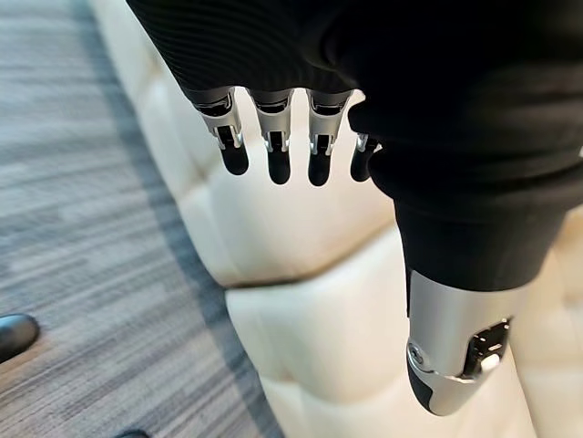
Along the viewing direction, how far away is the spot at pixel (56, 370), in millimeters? The spot at pixel (56, 370) sits about 480 millimeters away.
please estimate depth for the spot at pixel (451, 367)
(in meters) Approximately 0.073 meters.
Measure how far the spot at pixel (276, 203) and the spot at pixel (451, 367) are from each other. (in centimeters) Somewhere around 30.2 centimeters.
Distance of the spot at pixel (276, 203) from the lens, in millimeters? Estimated at 358 millimeters.
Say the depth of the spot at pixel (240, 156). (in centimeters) The camera is 17.1 centimeters from the spot at pixel (240, 156).
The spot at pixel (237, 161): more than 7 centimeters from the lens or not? yes
